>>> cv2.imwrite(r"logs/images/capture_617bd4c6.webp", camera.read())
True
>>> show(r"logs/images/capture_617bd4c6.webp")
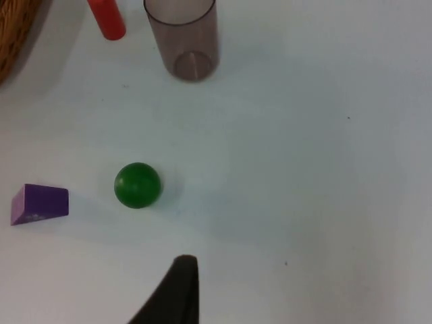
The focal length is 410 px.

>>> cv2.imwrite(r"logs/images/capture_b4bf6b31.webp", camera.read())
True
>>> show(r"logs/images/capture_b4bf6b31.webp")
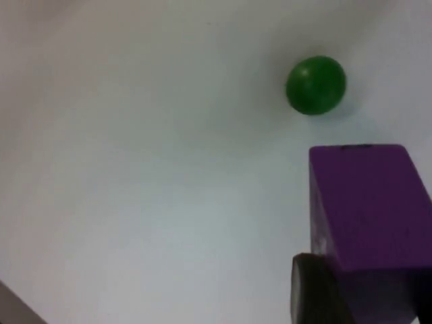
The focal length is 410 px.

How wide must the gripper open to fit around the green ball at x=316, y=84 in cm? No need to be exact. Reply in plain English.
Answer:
Roughly 4 centimeters.
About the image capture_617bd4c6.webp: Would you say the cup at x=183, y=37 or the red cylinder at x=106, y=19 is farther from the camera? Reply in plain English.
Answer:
Looks like the red cylinder.
